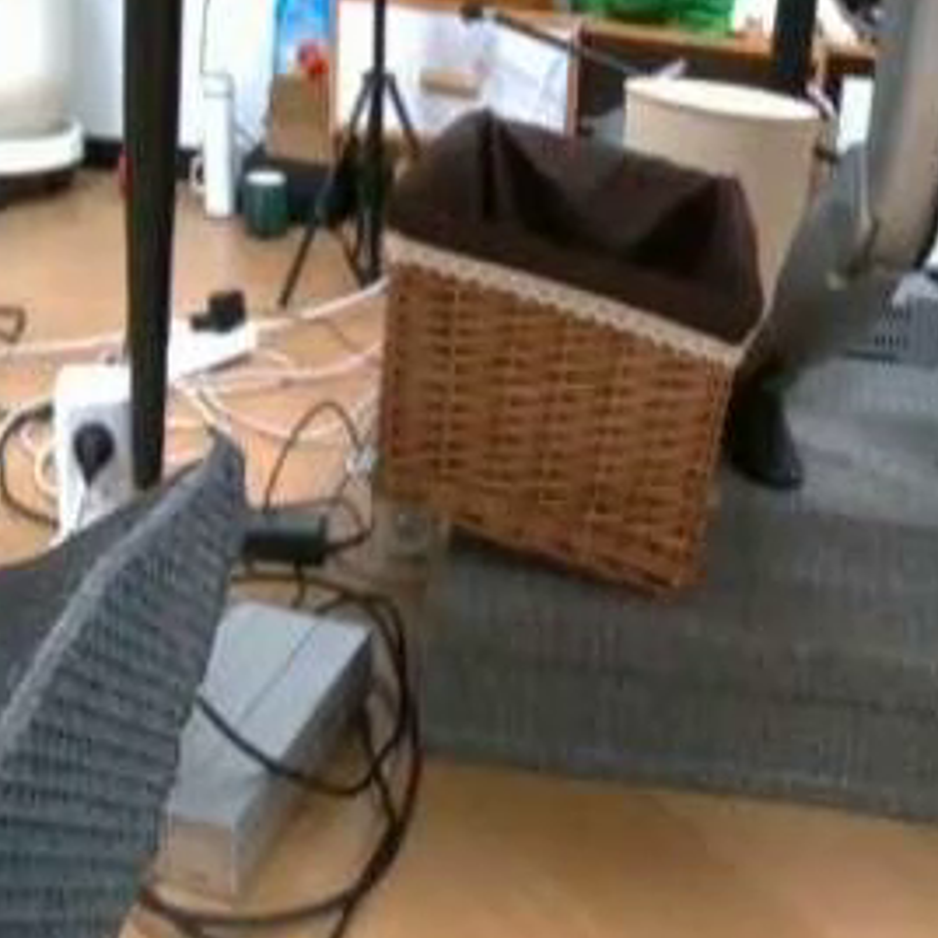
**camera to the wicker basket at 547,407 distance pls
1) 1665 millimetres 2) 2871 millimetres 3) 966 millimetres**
3)

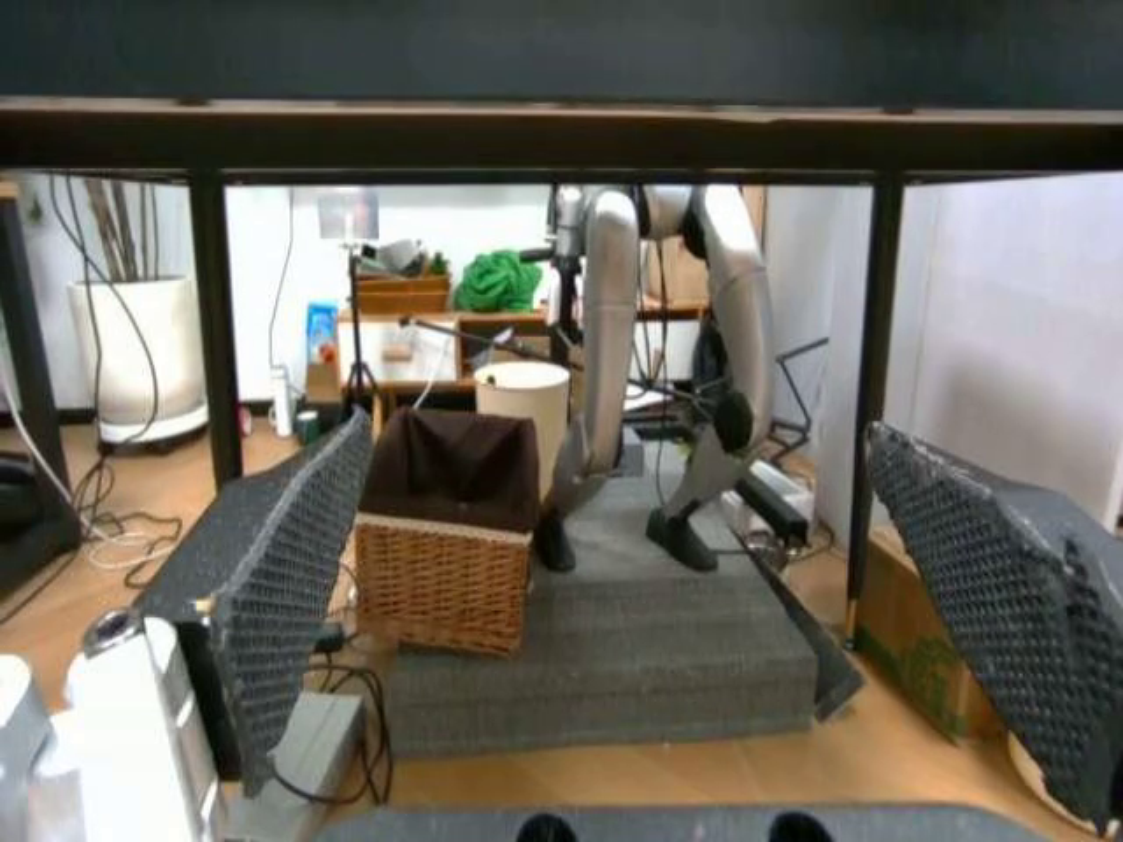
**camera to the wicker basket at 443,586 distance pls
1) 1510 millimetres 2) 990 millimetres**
2)

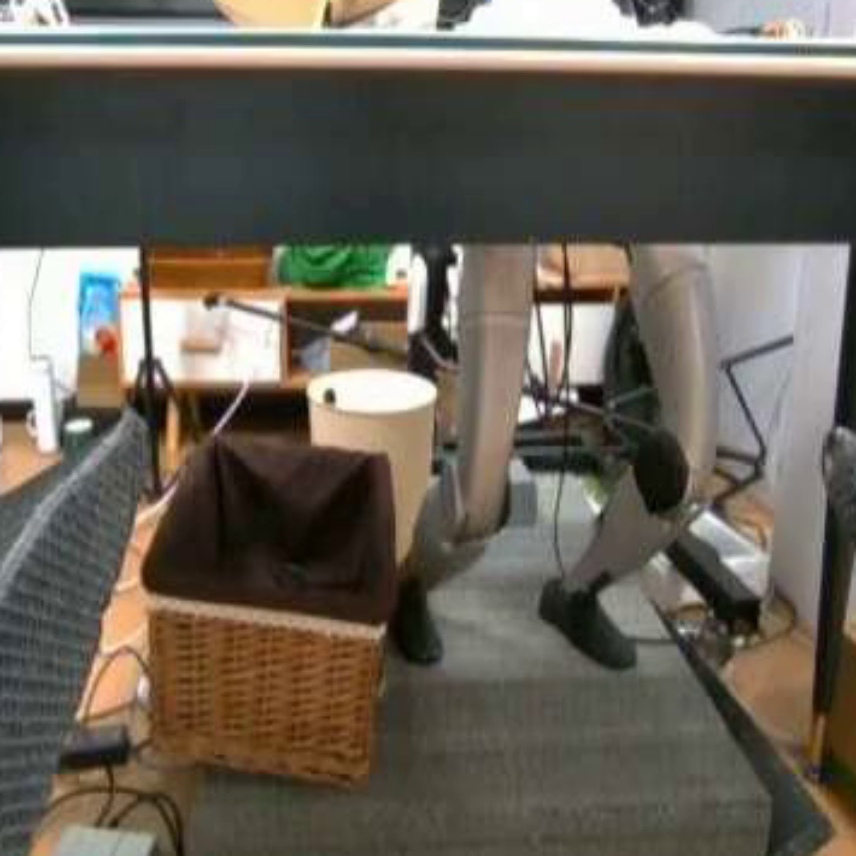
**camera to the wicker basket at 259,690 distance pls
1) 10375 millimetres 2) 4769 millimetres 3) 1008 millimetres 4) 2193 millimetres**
3)

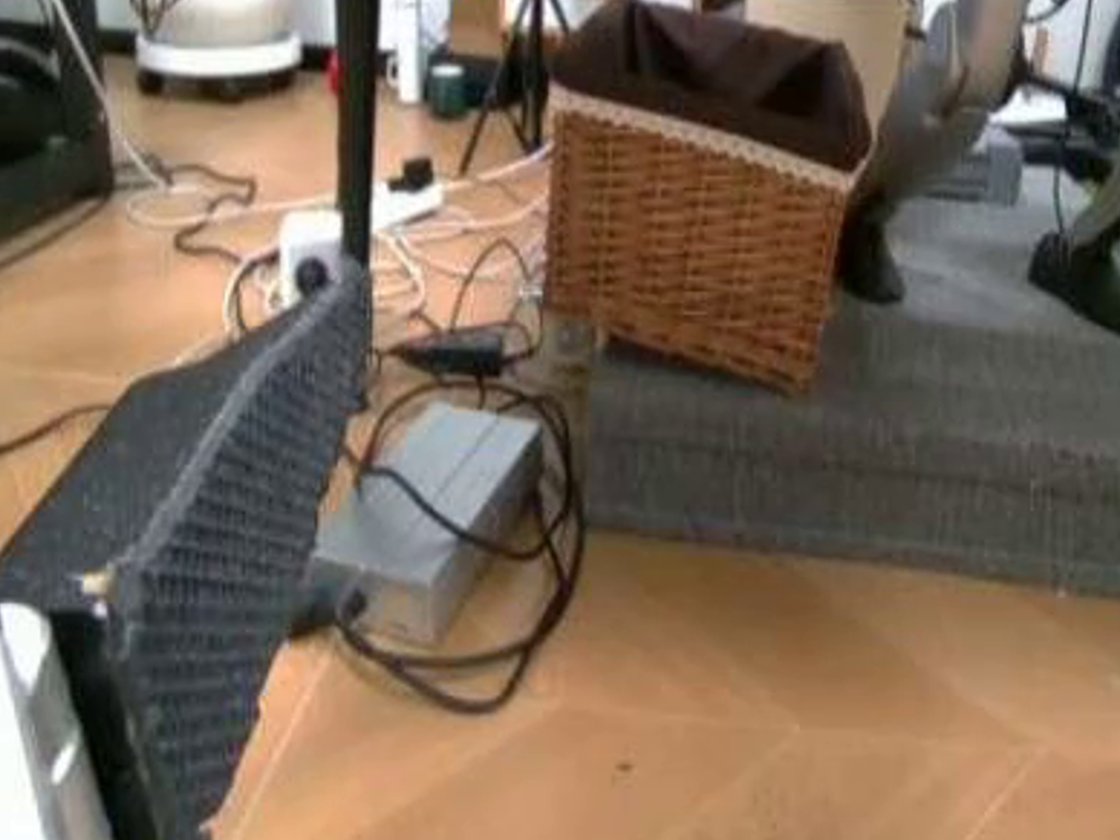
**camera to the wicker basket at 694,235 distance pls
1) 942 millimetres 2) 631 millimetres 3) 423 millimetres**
1)

